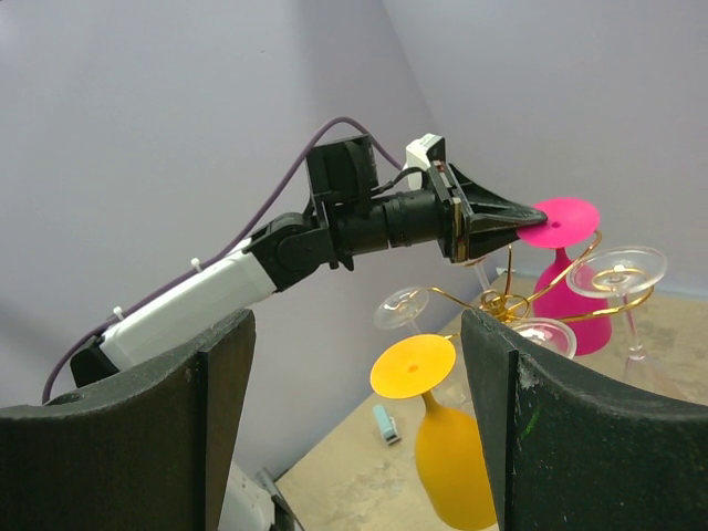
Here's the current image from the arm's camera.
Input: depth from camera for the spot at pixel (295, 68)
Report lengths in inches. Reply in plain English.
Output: Measured from the camera, the spot at pixel (295, 68) is 33.3in away.
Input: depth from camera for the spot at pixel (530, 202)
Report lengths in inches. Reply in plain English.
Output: Measured from the camera, the spot at pixel (530, 202) is 36.4in away.
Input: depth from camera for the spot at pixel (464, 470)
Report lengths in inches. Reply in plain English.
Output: Measured from the camera, the spot at pixel (464, 470) is 14.5in away.
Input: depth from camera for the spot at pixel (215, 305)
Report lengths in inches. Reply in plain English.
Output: Measured from the camera, the spot at pixel (215, 305) is 16.9in away.
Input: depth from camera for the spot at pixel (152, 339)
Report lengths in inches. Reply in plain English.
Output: Measured from the camera, the spot at pixel (152, 339) is 16.7in away.
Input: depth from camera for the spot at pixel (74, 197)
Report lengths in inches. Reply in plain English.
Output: Measured from the camera, the spot at pixel (74, 197) is 27.8in away.
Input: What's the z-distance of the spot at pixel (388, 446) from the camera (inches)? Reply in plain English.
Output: By my estimate, the spot at pixel (388, 446) is 30.5in from the camera.
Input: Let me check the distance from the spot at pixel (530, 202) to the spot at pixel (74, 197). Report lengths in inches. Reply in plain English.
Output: Going straight from the spot at pixel (530, 202) to the spot at pixel (74, 197) covers 33.9in.
